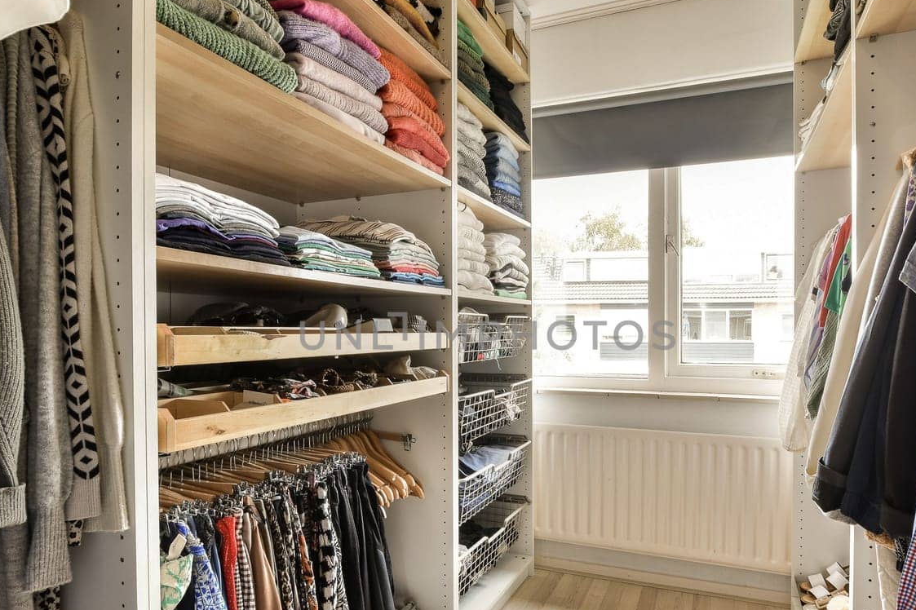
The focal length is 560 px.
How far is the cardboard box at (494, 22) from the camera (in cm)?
214.5
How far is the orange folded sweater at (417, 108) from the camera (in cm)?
150.1
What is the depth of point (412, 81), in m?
1.580
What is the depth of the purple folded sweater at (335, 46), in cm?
124.1
